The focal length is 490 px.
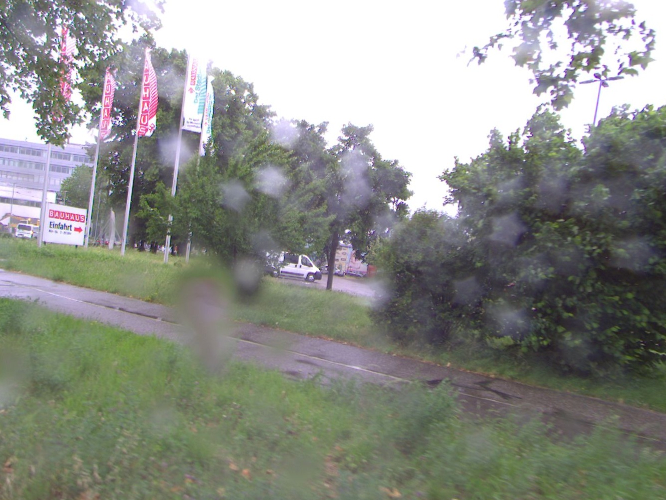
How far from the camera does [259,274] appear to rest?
45.2ft

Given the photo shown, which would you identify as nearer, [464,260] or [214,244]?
[464,260]

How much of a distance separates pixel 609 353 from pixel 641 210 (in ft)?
7.47

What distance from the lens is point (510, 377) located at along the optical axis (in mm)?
8541

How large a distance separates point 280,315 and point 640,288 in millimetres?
7413

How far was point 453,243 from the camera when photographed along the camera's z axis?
10.2 metres

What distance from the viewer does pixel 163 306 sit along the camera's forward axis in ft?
40.1

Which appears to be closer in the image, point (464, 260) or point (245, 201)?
point (464, 260)

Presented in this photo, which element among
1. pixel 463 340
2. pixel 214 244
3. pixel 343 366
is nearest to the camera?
pixel 343 366

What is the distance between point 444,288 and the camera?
1026 centimetres

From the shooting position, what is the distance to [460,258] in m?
9.88

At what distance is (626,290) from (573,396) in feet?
5.84

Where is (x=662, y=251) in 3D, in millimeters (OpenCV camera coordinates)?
(4908, 29, 7667)

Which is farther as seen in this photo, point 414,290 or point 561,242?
point 414,290

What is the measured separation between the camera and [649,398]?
313 inches

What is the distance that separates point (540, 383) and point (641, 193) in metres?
3.22

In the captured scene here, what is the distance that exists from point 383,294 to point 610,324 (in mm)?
4547

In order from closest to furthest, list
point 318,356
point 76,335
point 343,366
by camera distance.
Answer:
point 76,335
point 343,366
point 318,356

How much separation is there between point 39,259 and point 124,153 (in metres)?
31.6

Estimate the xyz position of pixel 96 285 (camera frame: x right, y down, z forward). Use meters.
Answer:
(-6.89, 1.00, 13.97)

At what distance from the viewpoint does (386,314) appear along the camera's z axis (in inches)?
420

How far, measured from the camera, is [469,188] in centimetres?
984

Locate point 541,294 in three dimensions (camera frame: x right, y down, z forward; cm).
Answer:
(370, 78, 900)
